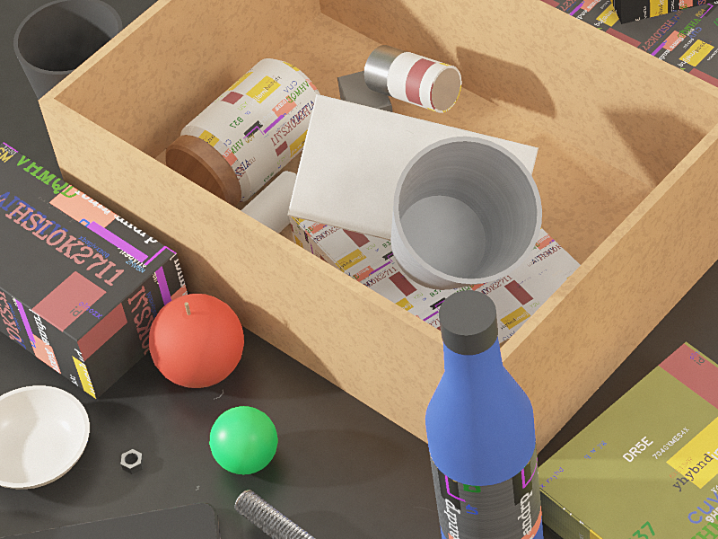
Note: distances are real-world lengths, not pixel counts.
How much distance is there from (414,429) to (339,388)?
0.208 ft

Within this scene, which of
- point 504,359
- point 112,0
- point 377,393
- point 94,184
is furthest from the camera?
point 112,0

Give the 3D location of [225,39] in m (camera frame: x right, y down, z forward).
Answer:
(-0.095, -0.163, 1.530)

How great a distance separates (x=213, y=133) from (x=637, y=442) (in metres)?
0.365

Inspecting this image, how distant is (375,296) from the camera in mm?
1275

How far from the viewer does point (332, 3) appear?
62.47 inches

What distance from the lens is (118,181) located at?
1410 mm

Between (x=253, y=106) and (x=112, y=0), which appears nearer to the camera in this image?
(x=253, y=106)

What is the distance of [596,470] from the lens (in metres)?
1.282

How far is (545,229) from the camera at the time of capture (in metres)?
1.448

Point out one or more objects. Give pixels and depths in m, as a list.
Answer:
- cup [464,214]: 1.335 m
- bowl [39,436]: 1.382 m

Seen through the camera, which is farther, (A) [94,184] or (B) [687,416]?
(A) [94,184]

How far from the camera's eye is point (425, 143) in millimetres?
1340

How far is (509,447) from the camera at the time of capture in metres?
1.170

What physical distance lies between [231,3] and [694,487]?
0.493m

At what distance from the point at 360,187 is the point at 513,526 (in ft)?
0.808

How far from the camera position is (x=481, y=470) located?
1176 millimetres

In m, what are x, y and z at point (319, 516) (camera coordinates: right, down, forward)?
(-0.024, 0.152, 1.324)
